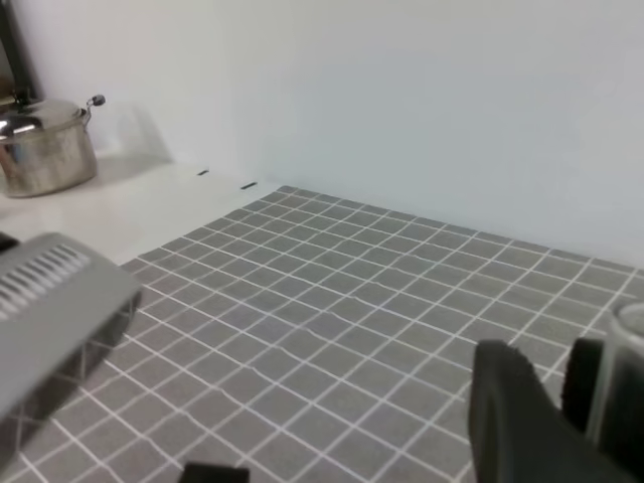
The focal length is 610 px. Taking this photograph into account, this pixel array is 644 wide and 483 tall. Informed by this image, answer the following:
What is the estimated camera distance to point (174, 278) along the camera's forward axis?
769 mm

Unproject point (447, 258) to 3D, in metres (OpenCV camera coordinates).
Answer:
(0.164, -0.001, 0.736)

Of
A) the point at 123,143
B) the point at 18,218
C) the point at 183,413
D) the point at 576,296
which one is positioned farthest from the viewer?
the point at 123,143

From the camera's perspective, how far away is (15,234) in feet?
3.250

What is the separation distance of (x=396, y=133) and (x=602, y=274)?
12.23 inches

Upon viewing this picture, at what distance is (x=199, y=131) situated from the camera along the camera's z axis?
1.145 m

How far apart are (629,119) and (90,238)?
73.2 cm

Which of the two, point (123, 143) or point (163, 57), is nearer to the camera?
point (163, 57)

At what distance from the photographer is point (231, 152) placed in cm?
110.0

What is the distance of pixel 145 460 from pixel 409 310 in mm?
301

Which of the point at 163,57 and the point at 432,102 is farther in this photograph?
the point at 163,57

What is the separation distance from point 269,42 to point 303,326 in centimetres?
48.1

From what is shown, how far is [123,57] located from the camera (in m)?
1.220

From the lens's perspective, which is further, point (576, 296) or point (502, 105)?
point (502, 105)

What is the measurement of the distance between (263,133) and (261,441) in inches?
24.81

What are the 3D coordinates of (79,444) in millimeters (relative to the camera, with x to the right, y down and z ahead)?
(-192, 154, 513)

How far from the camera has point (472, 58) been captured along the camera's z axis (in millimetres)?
697

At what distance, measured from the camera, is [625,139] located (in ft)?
2.039

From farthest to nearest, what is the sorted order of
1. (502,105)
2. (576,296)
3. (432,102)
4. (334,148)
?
(334,148), (432,102), (502,105), (576,296)

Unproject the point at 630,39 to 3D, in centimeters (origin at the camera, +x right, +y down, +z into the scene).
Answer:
(30.0, -20.5, 57.7)

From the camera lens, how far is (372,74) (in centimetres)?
80.4

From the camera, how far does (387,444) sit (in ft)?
1.570

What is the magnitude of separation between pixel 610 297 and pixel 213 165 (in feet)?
2.480
